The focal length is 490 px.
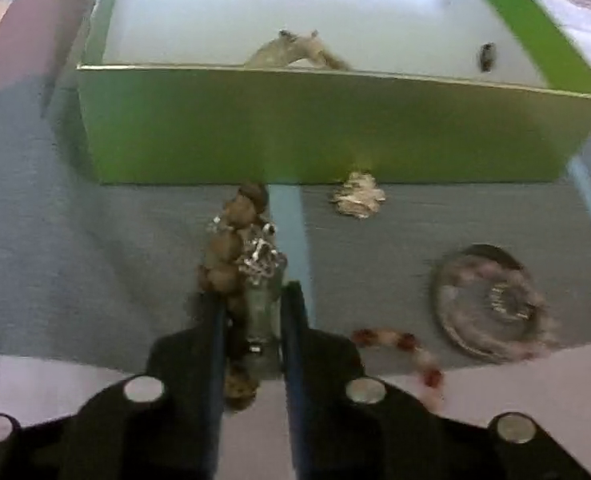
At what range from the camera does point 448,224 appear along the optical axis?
0.816ft

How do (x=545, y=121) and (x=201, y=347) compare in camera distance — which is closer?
(x=201, y=347)

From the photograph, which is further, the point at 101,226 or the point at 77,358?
the point at 101,226

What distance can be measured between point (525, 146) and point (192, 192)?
17.7 cm

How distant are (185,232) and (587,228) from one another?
23.7 cm

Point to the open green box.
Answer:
(330, 136)

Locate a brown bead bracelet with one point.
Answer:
(237, 228)

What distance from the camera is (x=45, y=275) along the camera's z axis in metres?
0.187

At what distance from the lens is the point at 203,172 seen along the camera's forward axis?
0.222 meters

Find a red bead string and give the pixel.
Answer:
(401, 342)

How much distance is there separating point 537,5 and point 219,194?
24.5 centimetres

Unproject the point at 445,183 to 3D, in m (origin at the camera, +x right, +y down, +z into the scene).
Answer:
(0.083, -0.030, 0.263)

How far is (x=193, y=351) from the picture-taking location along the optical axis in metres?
0.096

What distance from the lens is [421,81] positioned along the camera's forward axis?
19.3cm

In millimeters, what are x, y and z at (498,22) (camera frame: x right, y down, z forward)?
(156, -156, 319)

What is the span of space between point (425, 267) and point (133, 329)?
0.135 m

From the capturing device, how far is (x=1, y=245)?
0.189 metres

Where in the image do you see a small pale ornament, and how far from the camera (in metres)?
[357,196], 0.234 metres

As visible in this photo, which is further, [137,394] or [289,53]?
[289,53]

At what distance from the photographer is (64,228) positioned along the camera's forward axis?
20.1 centimetres

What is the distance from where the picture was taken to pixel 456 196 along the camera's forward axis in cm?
26.0
